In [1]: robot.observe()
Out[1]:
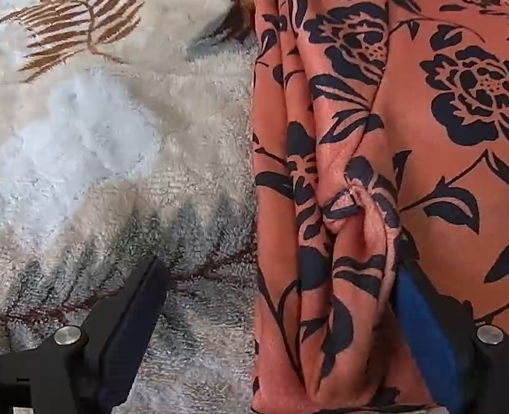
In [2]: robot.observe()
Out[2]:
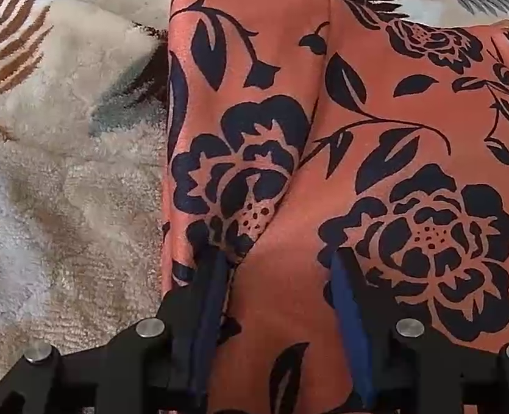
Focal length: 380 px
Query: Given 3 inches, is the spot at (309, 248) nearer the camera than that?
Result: no
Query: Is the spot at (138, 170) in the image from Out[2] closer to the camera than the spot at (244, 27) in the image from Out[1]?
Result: yes
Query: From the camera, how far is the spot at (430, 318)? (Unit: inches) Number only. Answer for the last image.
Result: 4
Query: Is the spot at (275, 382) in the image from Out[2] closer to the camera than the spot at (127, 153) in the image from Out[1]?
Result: yes
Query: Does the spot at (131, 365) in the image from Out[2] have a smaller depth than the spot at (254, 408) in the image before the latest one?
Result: yes
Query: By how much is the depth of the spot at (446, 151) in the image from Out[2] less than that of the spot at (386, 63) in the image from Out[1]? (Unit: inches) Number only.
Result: 1
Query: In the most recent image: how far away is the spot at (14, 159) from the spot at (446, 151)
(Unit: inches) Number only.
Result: 7
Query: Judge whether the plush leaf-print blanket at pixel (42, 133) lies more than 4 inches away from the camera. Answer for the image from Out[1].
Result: yes
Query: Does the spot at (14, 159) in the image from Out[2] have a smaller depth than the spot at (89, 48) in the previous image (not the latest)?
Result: yes
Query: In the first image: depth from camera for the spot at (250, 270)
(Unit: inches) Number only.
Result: 6
